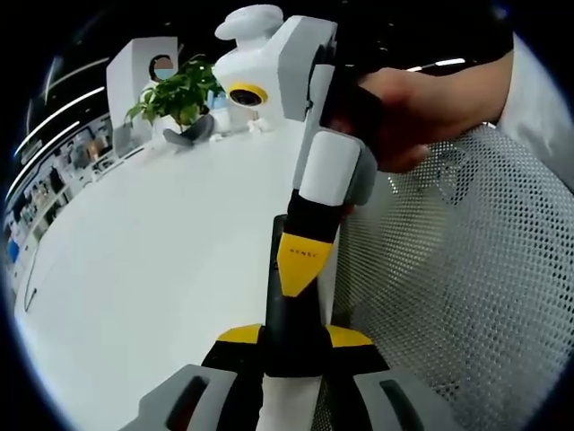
<question>I'm trying to tell which is farther from the camera, point column 239, row 145 or the long black remote control at column 285, row 328.</question>
<answer>Point column 239, row 145</answer>
<question>Where along the depth axis is the potted green plant at column 175, row 94, counting from the camera?</question>
<answer>15.3 inches</answer>
<question>The potted green plant at column 175, row 94 is how far from the large white round table at column 152, row 260?</question>
<answer>22.1 inches</answer>
<question>Estimate the distance from the camera to point column 408, row 163.</question>
<answer>4.0 inches</answer>
<question>Could you estimate how far the large white round table at column 152, row 260 is from the camera?</question>
<answer>6.6 inches</answer>
